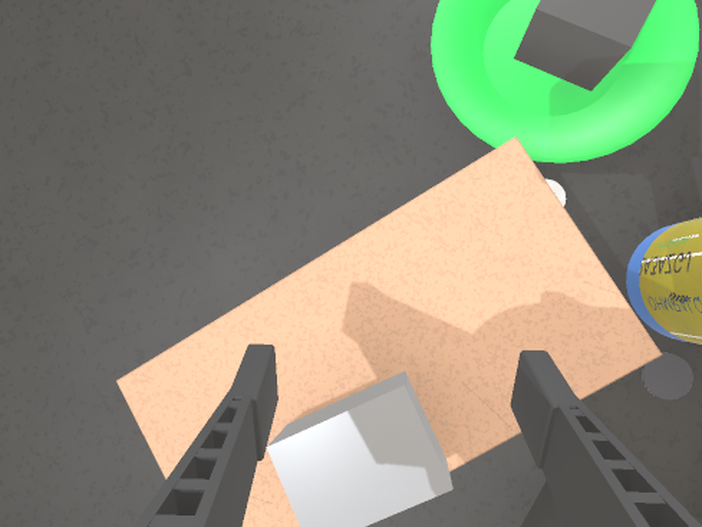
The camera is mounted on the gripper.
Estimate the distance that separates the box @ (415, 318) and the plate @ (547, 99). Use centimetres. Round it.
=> 16 cm
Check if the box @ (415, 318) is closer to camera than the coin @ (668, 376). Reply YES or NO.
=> YES
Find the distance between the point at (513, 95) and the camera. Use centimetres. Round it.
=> 27 cm
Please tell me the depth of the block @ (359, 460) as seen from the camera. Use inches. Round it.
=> 6 in
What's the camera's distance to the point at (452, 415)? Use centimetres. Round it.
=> 19 cm
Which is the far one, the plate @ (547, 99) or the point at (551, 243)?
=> the plate @ (547, 99)
